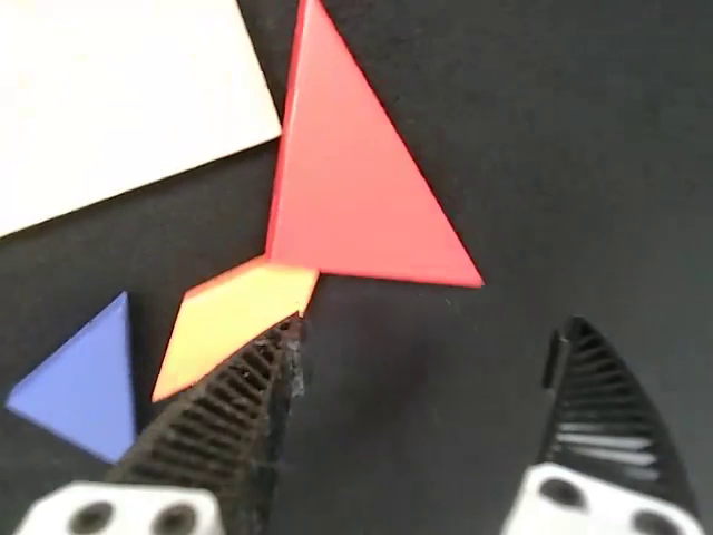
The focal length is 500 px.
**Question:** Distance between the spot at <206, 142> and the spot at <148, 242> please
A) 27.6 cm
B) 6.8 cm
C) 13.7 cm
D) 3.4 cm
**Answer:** D)

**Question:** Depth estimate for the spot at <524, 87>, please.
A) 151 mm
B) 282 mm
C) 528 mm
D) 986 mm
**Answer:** A)

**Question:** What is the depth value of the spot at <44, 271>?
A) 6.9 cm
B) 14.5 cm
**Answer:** B)

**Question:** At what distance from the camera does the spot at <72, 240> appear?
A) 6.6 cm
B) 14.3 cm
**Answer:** B)

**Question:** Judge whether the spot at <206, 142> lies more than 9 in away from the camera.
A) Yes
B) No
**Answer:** B)

